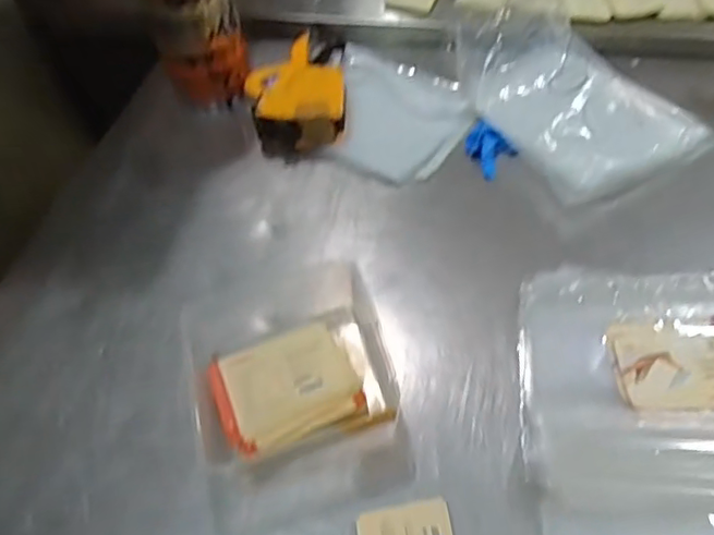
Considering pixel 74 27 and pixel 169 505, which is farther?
pixel 74 27

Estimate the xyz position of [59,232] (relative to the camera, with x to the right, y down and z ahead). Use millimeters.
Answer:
(-395, -48, 891)

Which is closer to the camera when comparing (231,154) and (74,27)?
(231,154)

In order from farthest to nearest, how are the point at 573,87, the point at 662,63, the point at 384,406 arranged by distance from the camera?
the point at 662,63
the point at 573,87
the point at 384,406

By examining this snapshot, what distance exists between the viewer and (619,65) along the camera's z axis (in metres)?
0.950

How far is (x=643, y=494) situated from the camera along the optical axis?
56.1 cm

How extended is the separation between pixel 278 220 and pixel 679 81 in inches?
25.60

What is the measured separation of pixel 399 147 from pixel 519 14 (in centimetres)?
27.3

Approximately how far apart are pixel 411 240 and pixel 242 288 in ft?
0.705

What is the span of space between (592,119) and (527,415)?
1.399 ft

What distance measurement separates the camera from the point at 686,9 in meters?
0.962

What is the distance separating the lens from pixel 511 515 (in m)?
0.574

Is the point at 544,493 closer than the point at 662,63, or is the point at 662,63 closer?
the point at 544,493

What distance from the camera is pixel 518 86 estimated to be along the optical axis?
87.9 centimetres

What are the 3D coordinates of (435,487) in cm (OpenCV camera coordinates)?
(7.6, 20.8, 60.1)

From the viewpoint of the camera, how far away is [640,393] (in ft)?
2.003

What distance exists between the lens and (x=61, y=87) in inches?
49.22

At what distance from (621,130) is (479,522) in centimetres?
54.2

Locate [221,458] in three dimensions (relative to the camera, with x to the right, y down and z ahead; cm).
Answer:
(-12.7, 18.2, 62.8)

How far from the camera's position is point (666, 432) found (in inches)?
23.37

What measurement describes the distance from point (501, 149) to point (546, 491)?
1.531 feet

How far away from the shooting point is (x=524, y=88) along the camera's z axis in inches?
34.28

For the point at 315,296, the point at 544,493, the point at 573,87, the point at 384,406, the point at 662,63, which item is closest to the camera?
the point at 544,493
